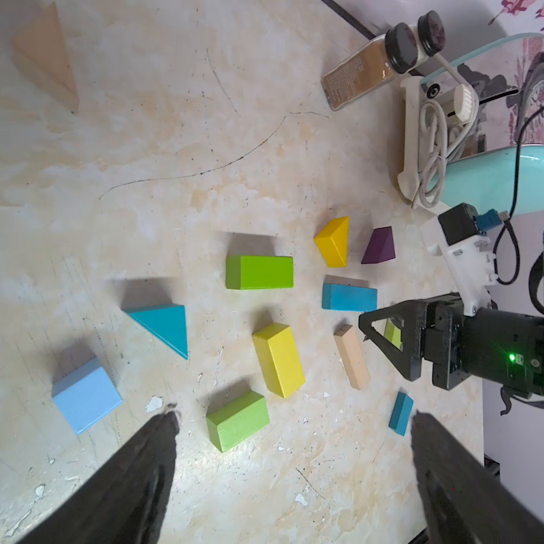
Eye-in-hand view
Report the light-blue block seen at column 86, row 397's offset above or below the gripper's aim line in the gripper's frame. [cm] It's 7.4 cm down.
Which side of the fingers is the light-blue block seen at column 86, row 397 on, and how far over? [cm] Best guess: 12.9 cm to the left.
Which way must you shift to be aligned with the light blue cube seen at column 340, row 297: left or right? Right, no doubt.
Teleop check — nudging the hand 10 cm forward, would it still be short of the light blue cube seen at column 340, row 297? yes
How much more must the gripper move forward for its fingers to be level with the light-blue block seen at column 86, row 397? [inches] That'd be 3.0 in.
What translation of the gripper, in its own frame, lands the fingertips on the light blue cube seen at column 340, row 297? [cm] It's 6.5 cm to the right, 11.5 cm down and 24.8 cm forward in the gripper's frame.
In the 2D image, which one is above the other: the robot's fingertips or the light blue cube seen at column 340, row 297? The light blue cube seen at column 340, row 297 appears above the robot's fingertips in the 2D image.
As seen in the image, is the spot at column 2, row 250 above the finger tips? Yes.
